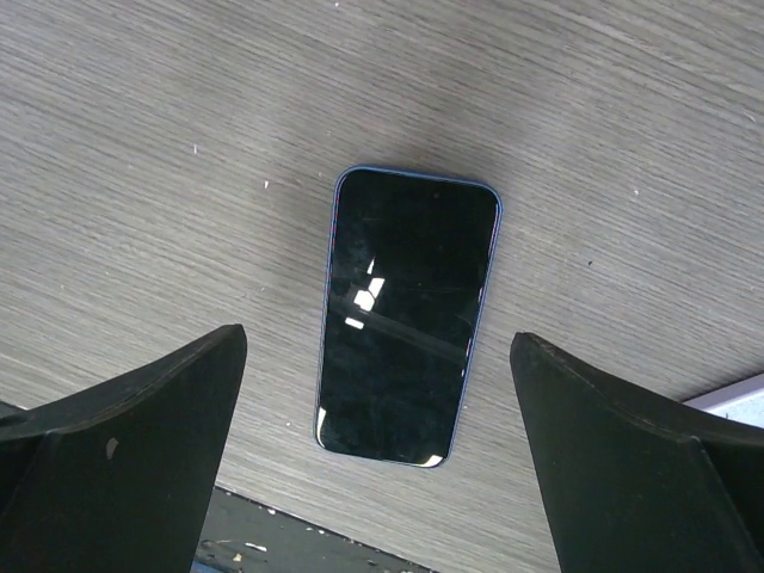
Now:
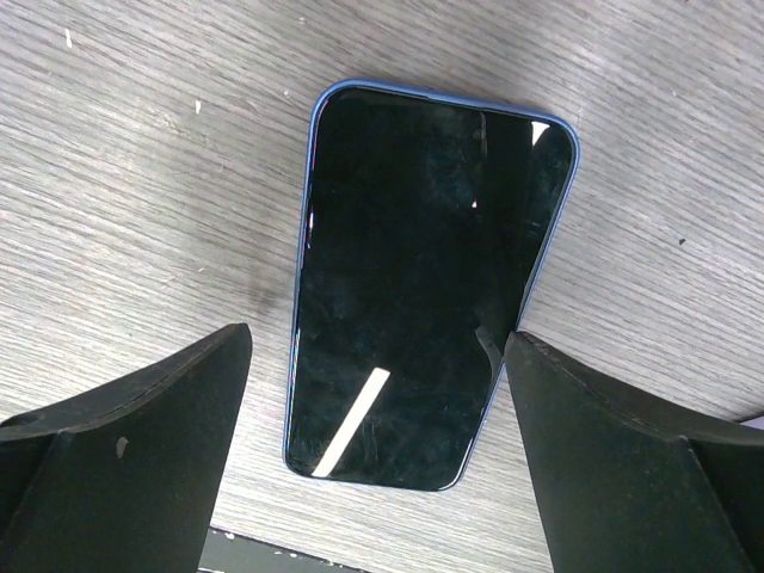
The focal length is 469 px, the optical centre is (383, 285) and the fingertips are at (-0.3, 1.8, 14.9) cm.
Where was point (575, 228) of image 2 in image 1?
[513, 255]
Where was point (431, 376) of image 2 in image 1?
[419, 364]
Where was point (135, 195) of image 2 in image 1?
[224, 239]
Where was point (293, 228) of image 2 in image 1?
[323, 259]
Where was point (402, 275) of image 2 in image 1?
[396, 289]
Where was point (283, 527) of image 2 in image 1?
[314, 503]
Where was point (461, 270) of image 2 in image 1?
[434, 285]
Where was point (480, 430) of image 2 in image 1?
[460, 413]
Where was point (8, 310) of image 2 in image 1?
[134, 320]
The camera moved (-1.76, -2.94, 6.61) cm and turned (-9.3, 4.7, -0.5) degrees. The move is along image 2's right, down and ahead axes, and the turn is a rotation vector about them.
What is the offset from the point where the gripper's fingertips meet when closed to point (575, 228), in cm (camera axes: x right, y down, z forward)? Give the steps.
In image 1: (513, 255)
Lens distortion: small
With the camera's turn undone = (513, 255) rotated by (9.3, -4.7, 0.5) degrees = (475, 179)
Shift in x = 475 − 575 = -100 px
Pixels from centre = 475 − 383 = 92 px
Depth = (focal length × move right − pixels from centre × move ahead) / shift = (469 × (-1.76) − 92 × 6.61) / (-100) = (-825.44 − 608.12) / (-100) = -1433.56 / (-100) = 14.3 cm
Right of the camera = (x − centre x) × depth / focal length = (575 − 383) × 14.3 / 469 = 5.9 cm
Down from the camera = (y − centre y) × depth / focal length = (228 − 285) × 14.3 / 469 = -1.7 cm
From the fingertips = (right, down, depth) − fingertips = (5.9, -1.7, 14.3) − (-0.3, 1.8, 14.9) = (6.2, -3.5, -0.6) cm
Between the fingers? no
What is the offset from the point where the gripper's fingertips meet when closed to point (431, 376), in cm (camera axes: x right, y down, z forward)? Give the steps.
In image 1: (419, 364)
Lens distortion: small
With the camera's turn undone = (419, 364) rotated by (9.3, -4.7, 0.5) degrees = (380, 287)
Shift in y = 287 − 376 = -89 px
Pixels from centre = 287 − 285 = 2 px
Depth = (focal length × move down − pixels from centre × move ahead) / shift = (469 × (-2.94) − 2 × 6.61) / (-89) = (-1378.86 − 13.22) / (-89) = -1392.08 / (-89) = 15.6 cm
Right of the camera = (x − centre x) × depth / focal length = (431 − 383) × 15.6 / 469 = 1.6 cm
Down from the camera = (y − centre y) × depth / focal length = (376 − 285) × 15.6 / 469 = 3.0 cm
From the fingertips = (right, down, depth) − fingertips = (1.6, 3.0, 15.6) − (-0.3, 1.8, 14.9) = (1.9, 1.2, 0.7) cm
Between the fingers? maybe
